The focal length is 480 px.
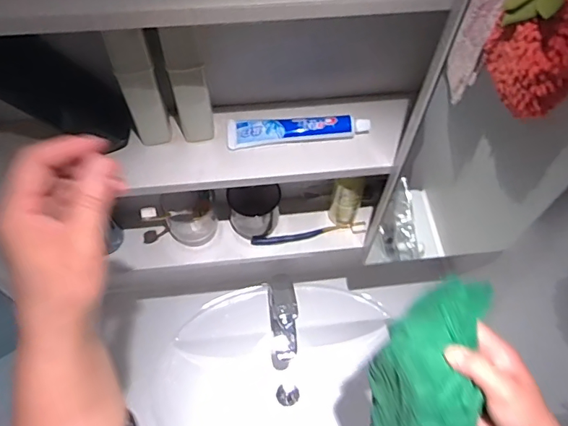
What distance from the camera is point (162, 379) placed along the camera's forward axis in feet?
3.40

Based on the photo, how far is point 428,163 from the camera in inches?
48.38

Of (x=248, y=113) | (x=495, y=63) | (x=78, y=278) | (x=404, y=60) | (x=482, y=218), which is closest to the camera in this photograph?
(x=78, y=278)

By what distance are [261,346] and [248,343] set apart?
6.5 centimetres

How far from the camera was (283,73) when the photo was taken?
2.008 feet

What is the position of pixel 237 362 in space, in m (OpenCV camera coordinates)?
(-0.111, 0.355, 1.142)

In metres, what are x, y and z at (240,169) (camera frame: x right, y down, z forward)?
(-0.053, -0.053, 0.587)

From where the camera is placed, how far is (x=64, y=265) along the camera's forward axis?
285 mm

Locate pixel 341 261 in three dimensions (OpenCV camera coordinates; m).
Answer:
(0.135, 0.113, 1.131)

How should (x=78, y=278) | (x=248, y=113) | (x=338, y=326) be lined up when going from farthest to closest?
(x=338, y=326)
(x=248, y=113)
(x=78, y=278)

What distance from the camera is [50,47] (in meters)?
0.52

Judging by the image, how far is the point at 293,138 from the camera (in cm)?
59.6

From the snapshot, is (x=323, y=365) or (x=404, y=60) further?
(x=323, y=365)

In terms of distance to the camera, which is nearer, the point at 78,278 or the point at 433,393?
the point at 78,278

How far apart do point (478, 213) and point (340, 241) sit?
1.232 feet

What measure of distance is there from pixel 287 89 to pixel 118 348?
0.67 meters

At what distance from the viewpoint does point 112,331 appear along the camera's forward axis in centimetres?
99.6

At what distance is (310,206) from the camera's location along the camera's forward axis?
0.80m

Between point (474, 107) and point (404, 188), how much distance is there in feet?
0.91

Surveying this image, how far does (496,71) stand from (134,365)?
2.878ft

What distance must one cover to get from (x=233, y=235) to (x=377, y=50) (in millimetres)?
365

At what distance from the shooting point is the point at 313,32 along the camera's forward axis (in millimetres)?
579

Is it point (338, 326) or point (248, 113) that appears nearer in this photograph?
point (248, 113)
